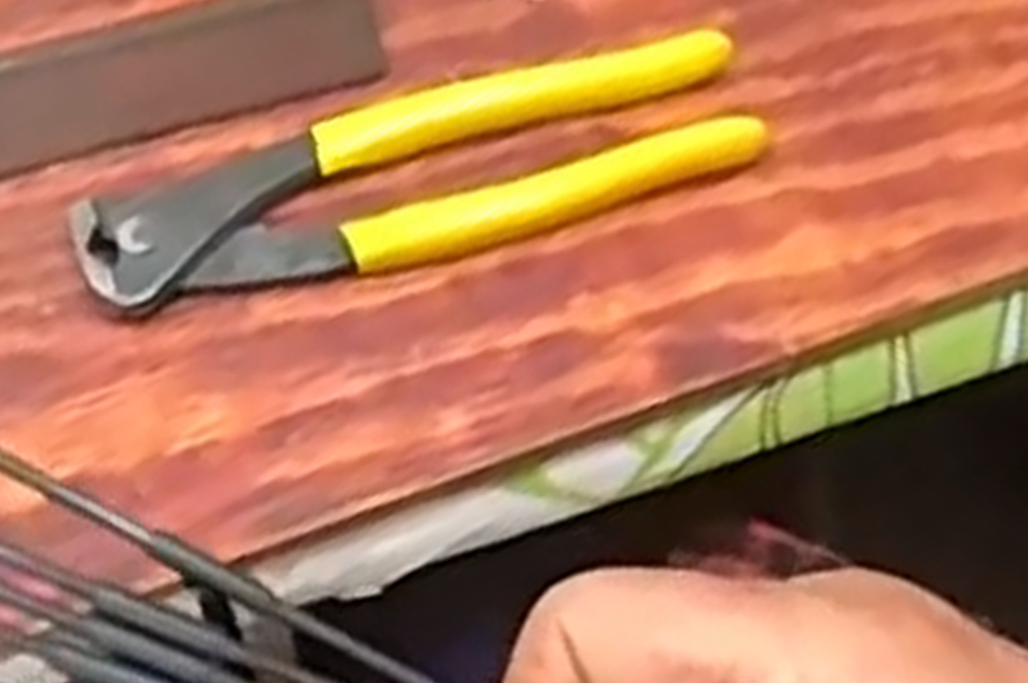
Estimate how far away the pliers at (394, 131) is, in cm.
45.6
